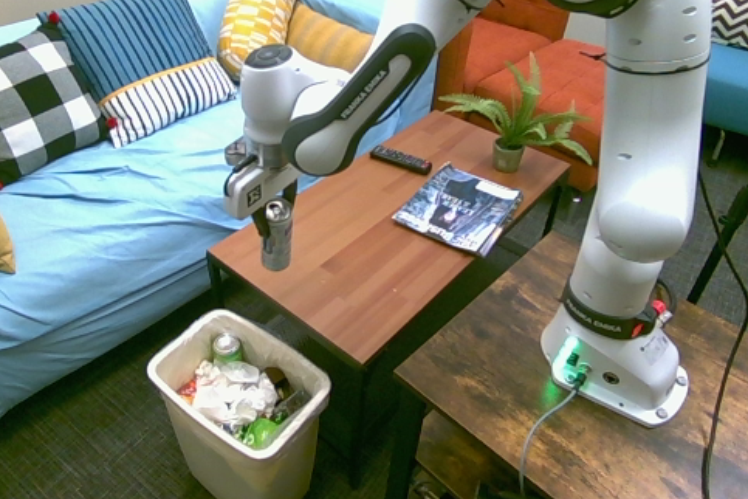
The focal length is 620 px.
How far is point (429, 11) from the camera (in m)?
0.73
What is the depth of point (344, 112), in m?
0.78
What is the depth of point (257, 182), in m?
0.96
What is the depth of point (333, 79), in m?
0.88
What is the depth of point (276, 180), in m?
1.00
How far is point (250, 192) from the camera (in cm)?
95.3
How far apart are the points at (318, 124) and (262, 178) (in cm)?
20.6
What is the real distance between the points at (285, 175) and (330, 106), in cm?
25.1
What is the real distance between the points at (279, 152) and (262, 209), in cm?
12.8
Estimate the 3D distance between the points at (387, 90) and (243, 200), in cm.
30.8
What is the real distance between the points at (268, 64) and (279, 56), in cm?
2.1
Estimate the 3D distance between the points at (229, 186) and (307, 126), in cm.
19.2
